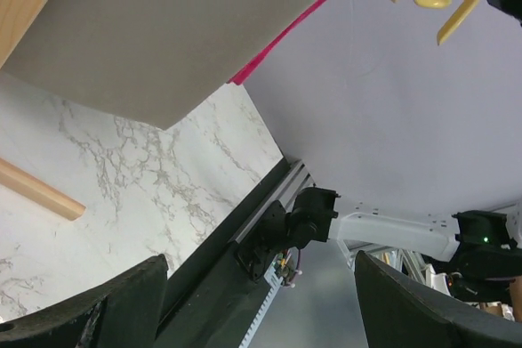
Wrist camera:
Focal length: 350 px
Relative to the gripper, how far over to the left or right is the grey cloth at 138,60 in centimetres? Maybe 10.8 centimeters left.
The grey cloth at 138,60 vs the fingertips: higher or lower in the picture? In the picture, the grey cloth at 138,60 appears higher than the fingertips.
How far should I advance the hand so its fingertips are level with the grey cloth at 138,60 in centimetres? The grey cloth at 138,60: 22.0 centimeters.
